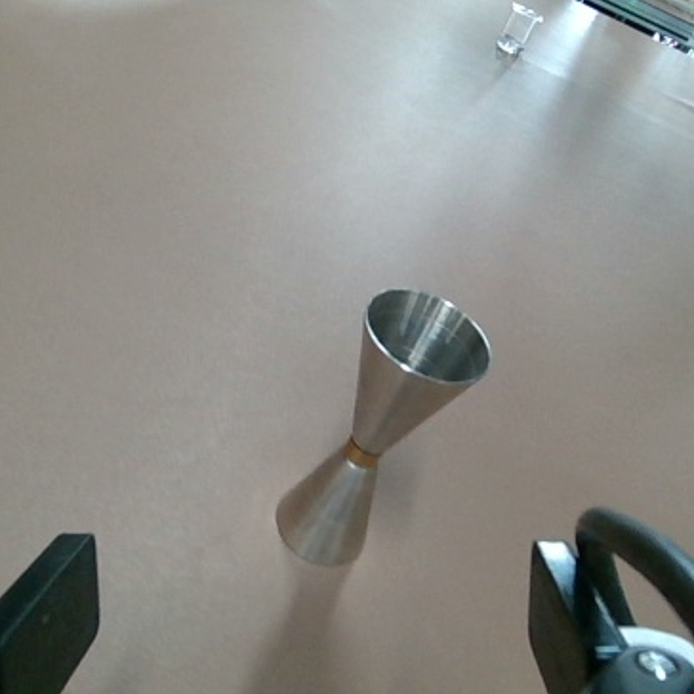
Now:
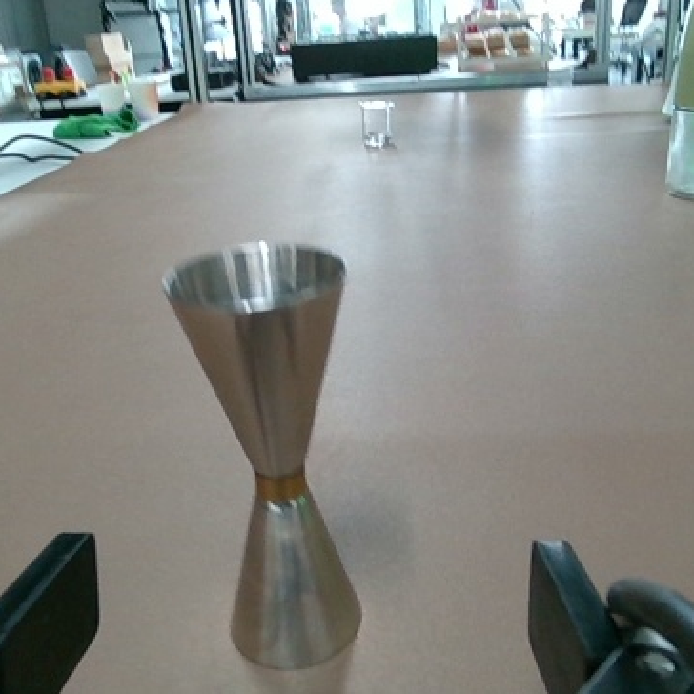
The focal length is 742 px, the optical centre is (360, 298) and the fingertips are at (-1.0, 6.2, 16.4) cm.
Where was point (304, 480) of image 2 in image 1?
[378, 457]
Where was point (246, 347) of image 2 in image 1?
[402, 393]
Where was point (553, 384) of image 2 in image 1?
[557, 412]
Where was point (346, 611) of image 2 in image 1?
[358, 541]
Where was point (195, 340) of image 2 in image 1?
[369, 362]
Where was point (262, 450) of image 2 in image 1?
[368, 434]
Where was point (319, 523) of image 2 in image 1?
[371, 483]
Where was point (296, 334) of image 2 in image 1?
[435, 397]
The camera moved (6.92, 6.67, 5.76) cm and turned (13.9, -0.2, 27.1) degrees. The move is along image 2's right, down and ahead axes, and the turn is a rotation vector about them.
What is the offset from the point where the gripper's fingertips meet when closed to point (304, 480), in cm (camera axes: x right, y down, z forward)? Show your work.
Match in image 1: (378, 457)
Lens distortion: small
Corrected for the turn = (378, 457) rotated by (-13.9, 0.2, -27.1) degrees = (503, 623)
Shift in x = 503 - 304 = 199 px
Pixels from centre = 503 - 360 = 143 px
Depth = (focal length * move right - pixels from centre * move ahead) / shift = (742 * 6.92 - 143 * 5.76) / 199 = (5134.64 - 823.68) / 199 = 4310.96 / 199 = 21.7 cm
Right of the camera = (x - centre x) * depth / focal length = (304 - 360) * 21.7 / 742 = -1.6 cm
Down from the camera = (y - centre y) * depth / focal length = (480 - 298) * 21.7 / 742 = 5.3 cm
Offset = (right, down, depth) - fingertips = (-1.6, 5.3, 21.7) - (-1.0, 6.2, 16.4) = (-0.6, -0.9, 5.3) cm
Between the fingers? no
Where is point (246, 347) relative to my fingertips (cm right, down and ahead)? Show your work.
Match in image 1: (402, 393)
Lens distortion: small
Corrected for the turn = (402, 393) rotated by (-13.9, 0.2, -27.1) degrees = (492, 546)
Shift in x = 492 - 246 = 246 px
Pixels from centre = 492 - 360 = 132 px
Depth = (focal length * move right - pixels from centre * move ahead) / shift = (742 * 6.92 - 132 * 5.76) / 246 = (5134.64 - 760.32) / 246 = 4374.32 / 246 = 17.8 cm
Right of the camera = (x - centre x) * depth / focal length = (246 - 360) * 17.8 / 742 = -2.7 cm
Down from the camera = (y - centre y) * depth / focal length = (347 - 298) * 17.8 / 742 = 1.2 cm
Offset = (right, down, depth) - fingertips = (-2.7, 1.2, 17.8) - (-1.0, 6.2, 16.4) = (-1.7, -5.0, 1.4) cm
Between the fingers? no
